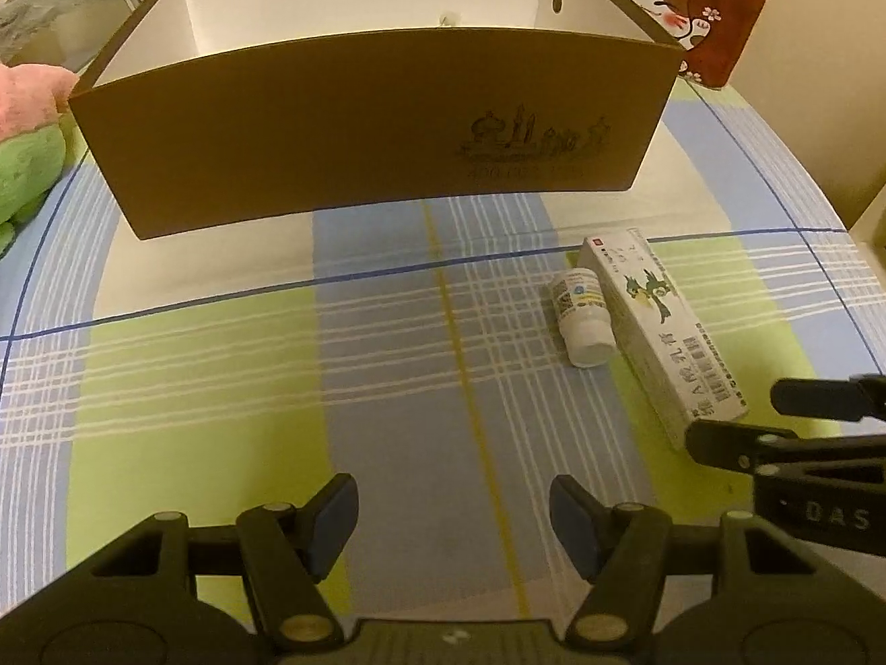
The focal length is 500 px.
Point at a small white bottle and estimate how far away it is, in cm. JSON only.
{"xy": [574, 292], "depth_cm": 25.0}
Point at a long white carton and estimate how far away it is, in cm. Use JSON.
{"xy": [660, 334], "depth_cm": 23.9}
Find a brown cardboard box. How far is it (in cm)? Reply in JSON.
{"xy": [305, 75], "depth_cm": 20.9}
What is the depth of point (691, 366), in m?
0.231
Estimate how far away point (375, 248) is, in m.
0.286
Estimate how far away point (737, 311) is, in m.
0.284
